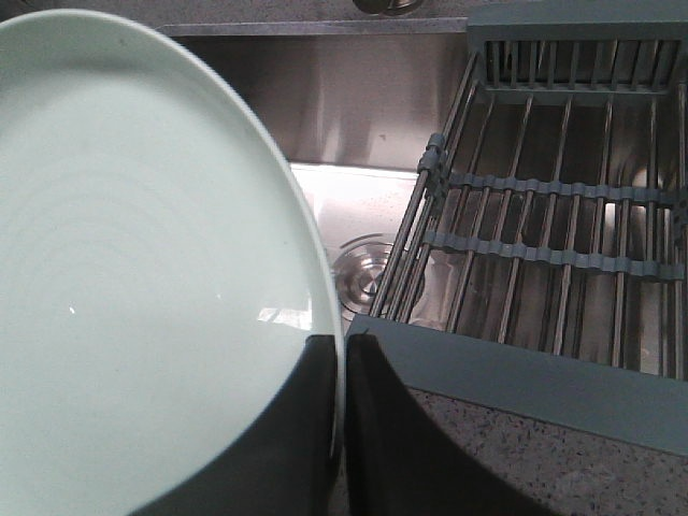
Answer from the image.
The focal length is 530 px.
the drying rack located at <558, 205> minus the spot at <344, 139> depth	-23.9 cm
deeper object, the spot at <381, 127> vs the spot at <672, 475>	the spot at <381, 127>
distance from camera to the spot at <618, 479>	23.2 cm
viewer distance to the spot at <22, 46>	16.7 cm
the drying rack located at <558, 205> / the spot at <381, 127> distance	26.6 cm
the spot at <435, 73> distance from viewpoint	55.6 cm
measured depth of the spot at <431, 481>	6.5 cm
